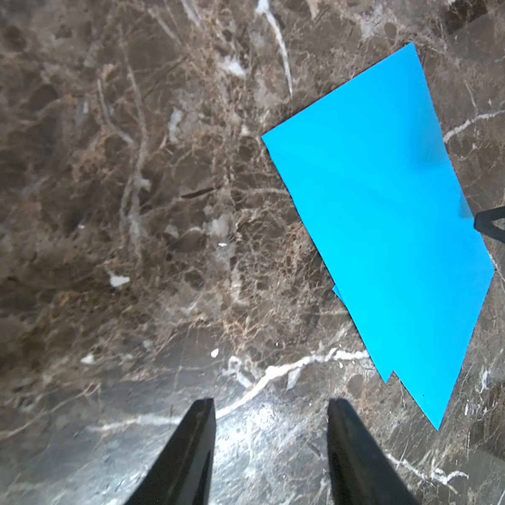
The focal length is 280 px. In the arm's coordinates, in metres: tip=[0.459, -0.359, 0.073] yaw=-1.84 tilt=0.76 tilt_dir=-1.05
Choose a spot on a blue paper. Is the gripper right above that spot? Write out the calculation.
Blue paper: pixel (359, 153)
Spot straight below the gripper: (207, 364)
Offset right in the picture ~ 0.113 m
Offset up in the picture ~ 0.124 m
Picture right, in the arm's axes = (cos(yaw), sin(yaw)) = (cos(-1.84), sin(-1.84)) = (-0.266, -0.964)
Picture up, in the arm's axes = (-sin(yaw), cos(yaw)) = (0.964, -0.266)
Move = offset right * picture right + offset up * picture up = 0.113 * (-0.266, -0.964) + 0.124 * (0.964, -0.266) = (0.089, -0.142) m
Target = tip + move = (0.459, -0.359) + (0.089, -0.142) = (0.548, -0.501) m
Distance to move = sqrt(0.089**2 + (-0.142)**2) = 0.168 m
Lined up (within 0.02 m)? 0.168 >= 0.02, so no
